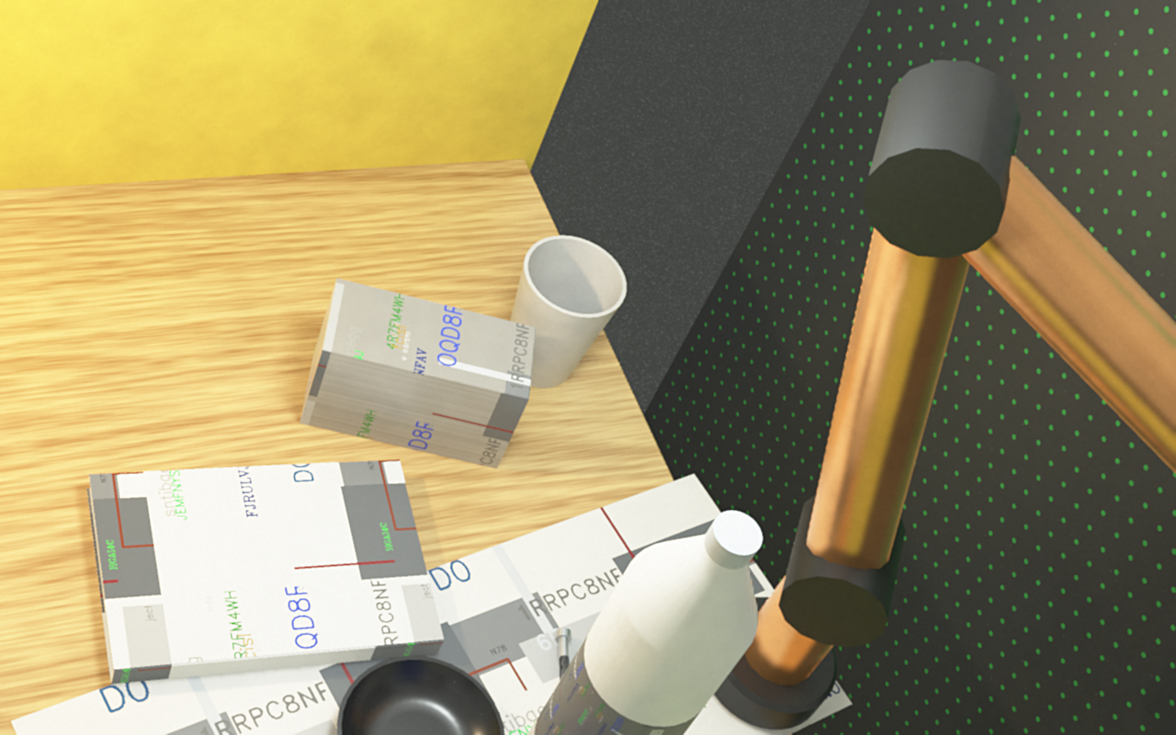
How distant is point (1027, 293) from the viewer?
96.7 cm

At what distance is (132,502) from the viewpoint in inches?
49.26

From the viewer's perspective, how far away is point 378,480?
52.26 inches

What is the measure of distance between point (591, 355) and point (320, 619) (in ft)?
1.227

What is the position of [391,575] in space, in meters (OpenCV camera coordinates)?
(-0.142, 0.151, 1.279)

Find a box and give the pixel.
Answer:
(419,374)

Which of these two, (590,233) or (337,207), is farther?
(590,233)

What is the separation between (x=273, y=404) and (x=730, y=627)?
1.556 ft

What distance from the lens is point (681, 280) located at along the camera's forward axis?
2471mm

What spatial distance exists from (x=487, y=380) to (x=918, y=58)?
552 mm

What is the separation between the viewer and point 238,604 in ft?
4.022

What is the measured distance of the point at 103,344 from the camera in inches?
53.25

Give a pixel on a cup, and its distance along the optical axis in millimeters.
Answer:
(571,288), 1457 millimeters

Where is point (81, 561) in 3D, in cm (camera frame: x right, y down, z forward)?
(-35.3, 13.6, 123.2)

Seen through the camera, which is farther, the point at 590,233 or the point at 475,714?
the point at 590,233

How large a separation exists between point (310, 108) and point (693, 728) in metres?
0.596

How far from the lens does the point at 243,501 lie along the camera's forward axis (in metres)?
1.280

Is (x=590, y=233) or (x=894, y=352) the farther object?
(x=590, y=233)

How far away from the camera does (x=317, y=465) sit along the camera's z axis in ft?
4.328
